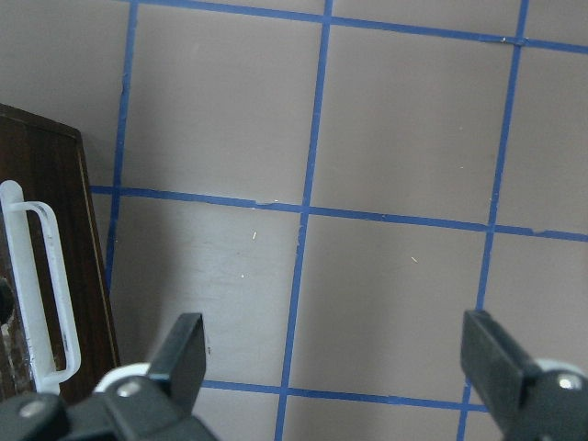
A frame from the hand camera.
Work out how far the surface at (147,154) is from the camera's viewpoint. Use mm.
530 mm.
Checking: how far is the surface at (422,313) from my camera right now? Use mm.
553 mm.
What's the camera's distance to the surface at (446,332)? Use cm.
55.5 cm.
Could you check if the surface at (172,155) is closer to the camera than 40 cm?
No.
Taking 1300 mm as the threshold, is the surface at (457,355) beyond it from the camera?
No.
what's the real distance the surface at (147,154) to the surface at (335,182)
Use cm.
23.6 cm.
